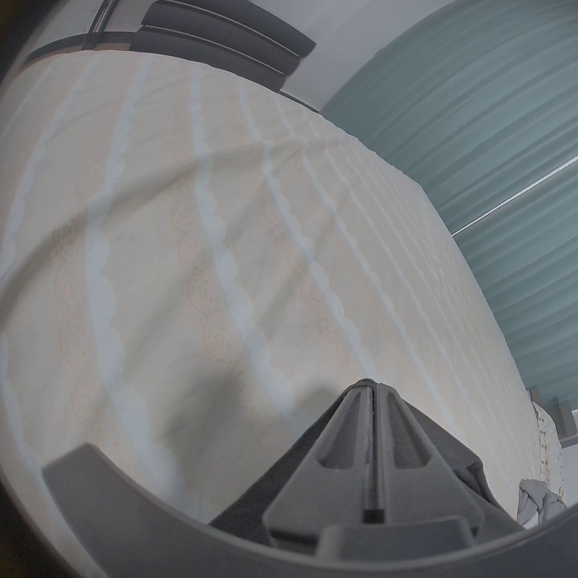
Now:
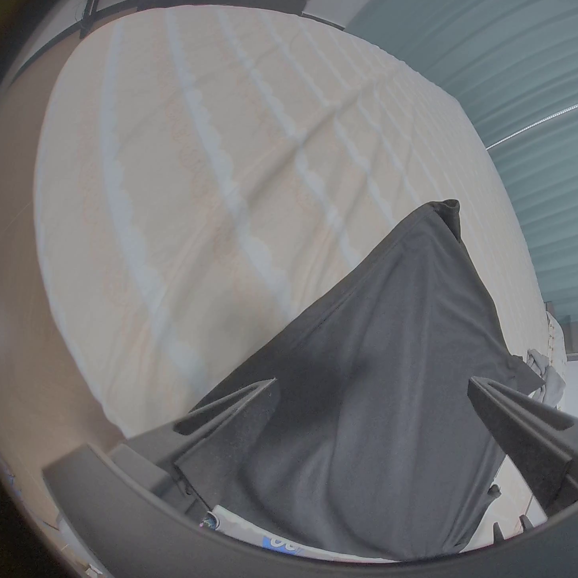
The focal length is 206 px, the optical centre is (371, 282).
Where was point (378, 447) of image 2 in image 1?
out of view
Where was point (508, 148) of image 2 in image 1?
[479, 230]
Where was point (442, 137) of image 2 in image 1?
[393, 228]
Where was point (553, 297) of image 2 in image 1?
[538, 381]
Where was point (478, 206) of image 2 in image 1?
[447, 328]
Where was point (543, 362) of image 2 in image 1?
[539, 492]
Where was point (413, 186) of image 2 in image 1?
[282, 365]
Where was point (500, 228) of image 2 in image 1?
[478, 341]
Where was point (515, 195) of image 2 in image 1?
[488, 279]
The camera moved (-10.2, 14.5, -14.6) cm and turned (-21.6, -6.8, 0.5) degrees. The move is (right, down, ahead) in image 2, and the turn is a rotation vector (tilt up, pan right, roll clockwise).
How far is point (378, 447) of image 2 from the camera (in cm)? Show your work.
In image 1: out of view, so can't triangulate
Estimated depth ≈ 15.4 cm
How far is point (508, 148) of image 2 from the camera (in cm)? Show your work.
In image 1: (479, 230)
Lens distortion: too large to triangulate
Estimated depth ≈ 105.1 cm
